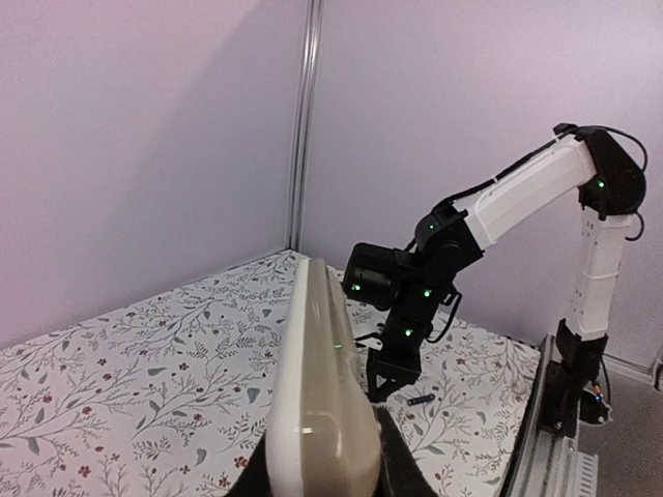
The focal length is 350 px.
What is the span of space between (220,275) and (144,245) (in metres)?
0.21

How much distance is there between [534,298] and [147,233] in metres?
0.83

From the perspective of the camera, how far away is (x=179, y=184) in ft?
2.26

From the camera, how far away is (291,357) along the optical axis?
0.08 meters

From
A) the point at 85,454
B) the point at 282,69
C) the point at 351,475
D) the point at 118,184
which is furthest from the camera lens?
the point at 282,69

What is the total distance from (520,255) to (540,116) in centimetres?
29.4

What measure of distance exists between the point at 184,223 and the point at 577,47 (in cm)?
90.1

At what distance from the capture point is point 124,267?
2.064 ft

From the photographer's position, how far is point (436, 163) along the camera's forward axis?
0.75 m

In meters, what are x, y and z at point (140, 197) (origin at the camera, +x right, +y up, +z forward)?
(-0.367, 0.091, 0.620)

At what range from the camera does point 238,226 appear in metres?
0.86

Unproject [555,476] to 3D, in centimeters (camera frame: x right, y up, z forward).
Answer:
(30.8, -31.6, 33.8)

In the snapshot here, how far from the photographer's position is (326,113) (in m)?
0.89

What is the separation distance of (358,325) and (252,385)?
25.6cm

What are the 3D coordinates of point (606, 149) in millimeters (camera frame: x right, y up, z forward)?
(317, 108, 307)

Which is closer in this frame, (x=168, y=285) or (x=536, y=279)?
(x=536, y=279)

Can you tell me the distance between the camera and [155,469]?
1.068 ft

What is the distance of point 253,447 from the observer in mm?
387

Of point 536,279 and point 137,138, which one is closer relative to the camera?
point 137,138

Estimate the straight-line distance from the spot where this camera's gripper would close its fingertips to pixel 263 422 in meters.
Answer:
0.39

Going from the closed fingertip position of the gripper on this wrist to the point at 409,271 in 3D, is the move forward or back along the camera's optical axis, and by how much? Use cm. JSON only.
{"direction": "forward", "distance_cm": 30.3}

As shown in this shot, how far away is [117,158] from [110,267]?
0.692ft

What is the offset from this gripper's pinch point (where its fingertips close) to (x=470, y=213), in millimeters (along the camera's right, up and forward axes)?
(157, 85, 275)

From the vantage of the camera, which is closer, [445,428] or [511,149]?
[445,428]

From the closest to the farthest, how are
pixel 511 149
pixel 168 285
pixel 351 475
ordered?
pixel 351 475 → pixel 511 149 → pixel 168 285

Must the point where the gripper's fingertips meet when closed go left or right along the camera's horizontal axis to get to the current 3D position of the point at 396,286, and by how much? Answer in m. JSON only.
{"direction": "right", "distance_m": 0.080}

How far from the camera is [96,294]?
0.59m
